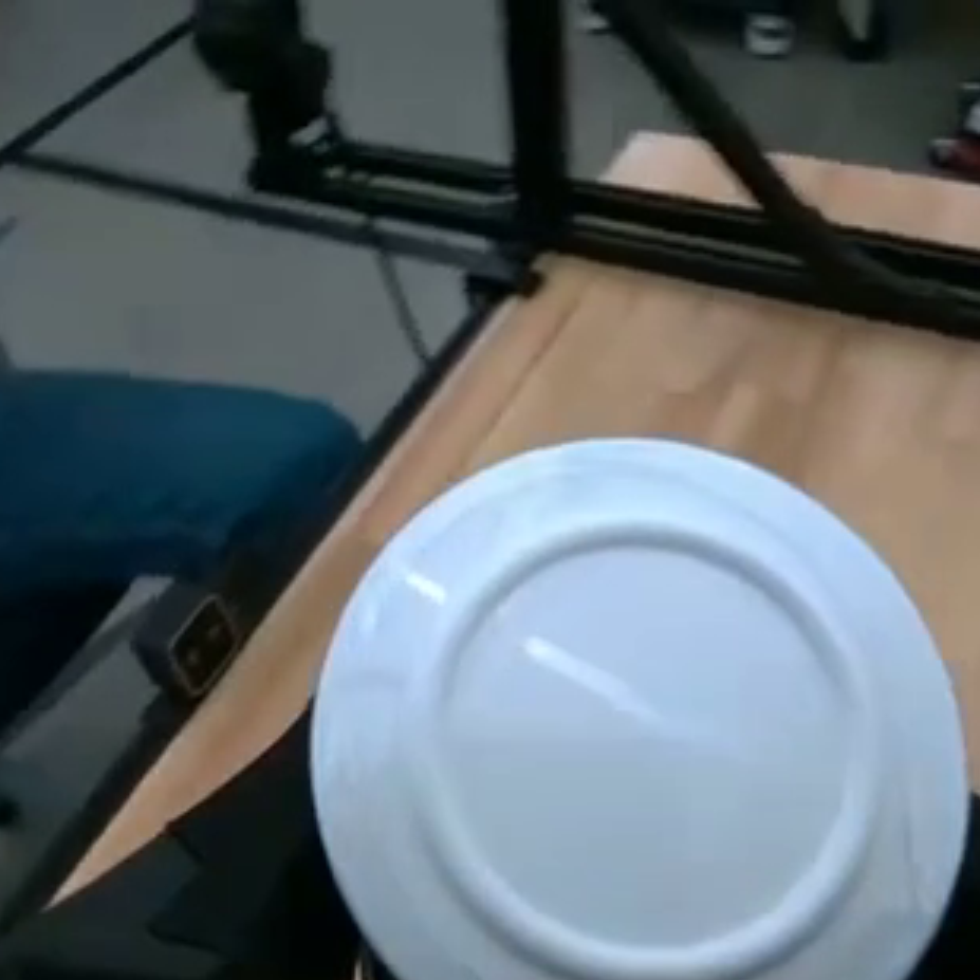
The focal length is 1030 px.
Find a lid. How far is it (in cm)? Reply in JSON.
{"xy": [645, 794], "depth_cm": 6.5}
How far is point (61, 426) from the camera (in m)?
0.755
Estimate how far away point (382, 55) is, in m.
2.620
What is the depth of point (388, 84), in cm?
252.0
